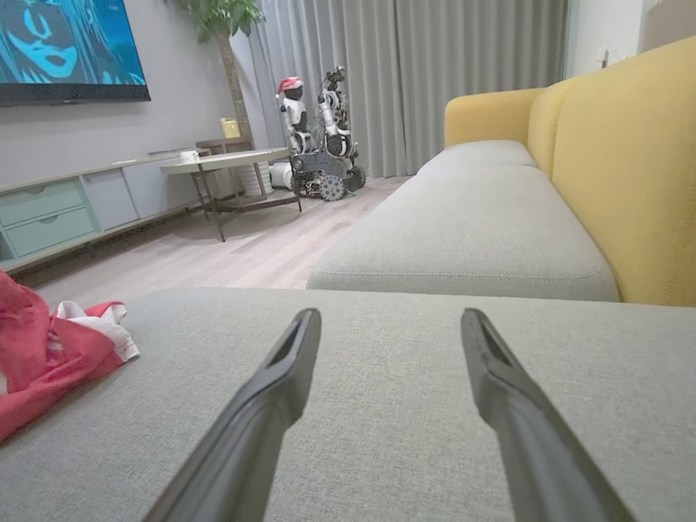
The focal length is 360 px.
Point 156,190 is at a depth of 249 cm.
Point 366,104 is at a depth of 369 cm.
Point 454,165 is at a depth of 161 cm.
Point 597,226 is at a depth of 71 cm.
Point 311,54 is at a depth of 373 cm.
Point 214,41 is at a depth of 346 cm.
